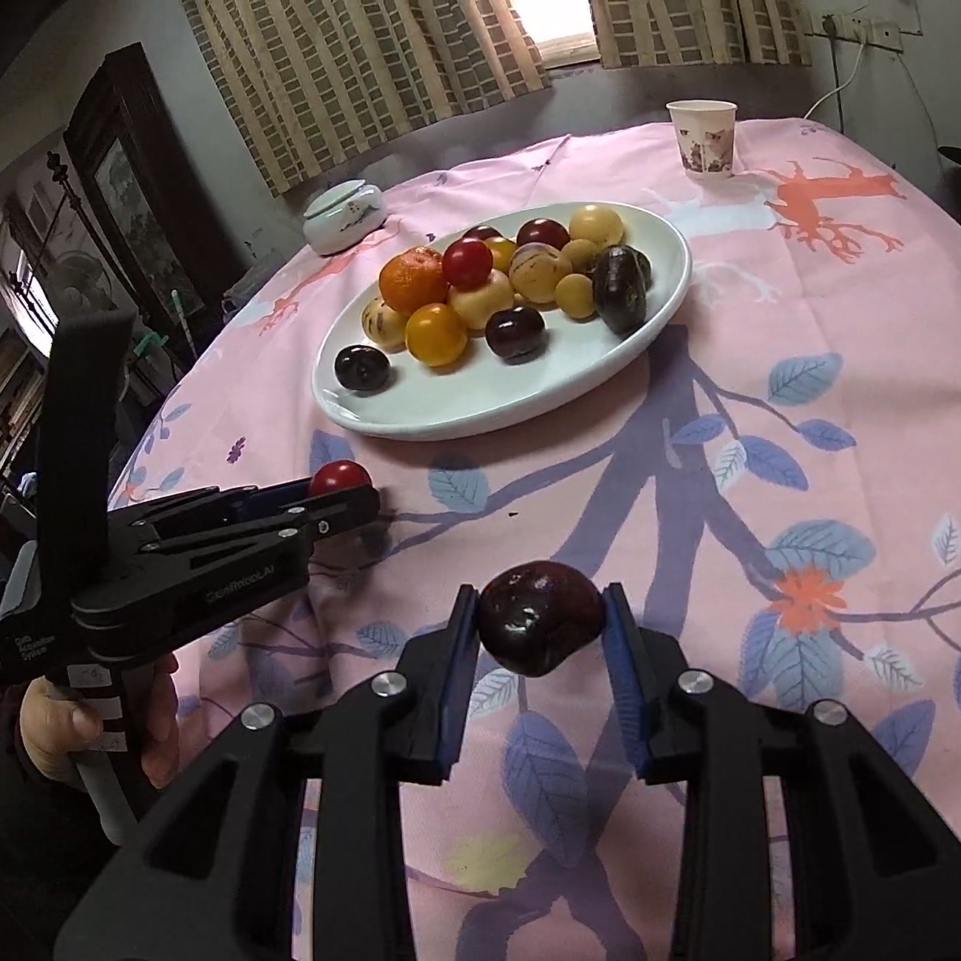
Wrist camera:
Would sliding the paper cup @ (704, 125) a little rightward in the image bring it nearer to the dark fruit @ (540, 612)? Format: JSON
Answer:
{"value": "no"}
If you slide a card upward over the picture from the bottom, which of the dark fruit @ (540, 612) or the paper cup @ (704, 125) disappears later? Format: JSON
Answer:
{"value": "the paper cup"}
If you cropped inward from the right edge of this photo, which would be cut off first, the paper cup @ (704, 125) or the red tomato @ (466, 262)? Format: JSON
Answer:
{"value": "the paper cup"}
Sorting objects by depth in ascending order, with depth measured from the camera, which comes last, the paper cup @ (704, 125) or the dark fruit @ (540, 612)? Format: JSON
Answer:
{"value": "the paper cup"}
